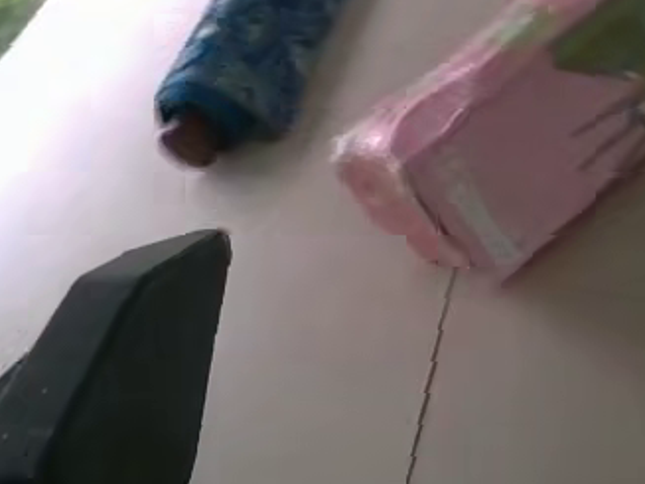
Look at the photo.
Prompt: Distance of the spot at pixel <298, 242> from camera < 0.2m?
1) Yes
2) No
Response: 2)

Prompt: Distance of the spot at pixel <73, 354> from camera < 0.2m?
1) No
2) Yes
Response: 2)

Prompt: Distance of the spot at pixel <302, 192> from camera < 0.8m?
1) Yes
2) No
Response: 1)

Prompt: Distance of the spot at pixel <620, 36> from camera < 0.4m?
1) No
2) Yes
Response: 2)

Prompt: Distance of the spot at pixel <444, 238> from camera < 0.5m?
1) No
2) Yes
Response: 2)

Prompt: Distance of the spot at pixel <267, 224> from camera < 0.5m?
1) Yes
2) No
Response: 1)

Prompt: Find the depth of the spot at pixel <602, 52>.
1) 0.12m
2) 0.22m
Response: 2)

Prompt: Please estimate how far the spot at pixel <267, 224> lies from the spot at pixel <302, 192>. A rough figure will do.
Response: 0.02m

